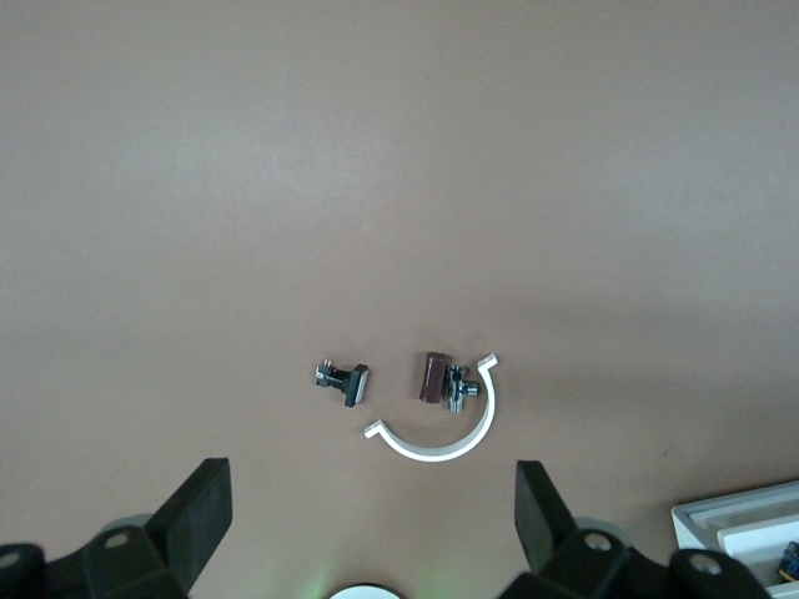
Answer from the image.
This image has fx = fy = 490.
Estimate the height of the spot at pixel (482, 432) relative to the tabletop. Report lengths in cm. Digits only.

2.6

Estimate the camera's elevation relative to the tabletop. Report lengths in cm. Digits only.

61.6

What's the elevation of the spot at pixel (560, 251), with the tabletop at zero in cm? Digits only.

0.0

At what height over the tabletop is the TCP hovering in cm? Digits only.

46.5

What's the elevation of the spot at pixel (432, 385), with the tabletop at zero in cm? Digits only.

3.0

